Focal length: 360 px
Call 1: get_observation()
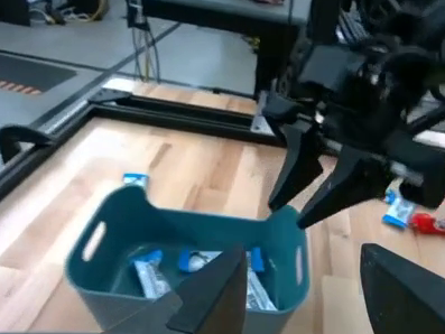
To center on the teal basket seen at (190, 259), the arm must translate left.
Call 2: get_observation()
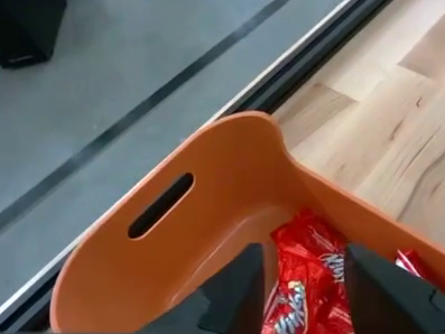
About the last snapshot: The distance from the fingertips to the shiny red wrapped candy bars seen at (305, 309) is 7.8 centimetres.
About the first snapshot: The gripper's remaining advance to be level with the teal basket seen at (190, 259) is 25.5 centimetres.
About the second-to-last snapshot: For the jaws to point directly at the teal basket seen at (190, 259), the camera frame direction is down.
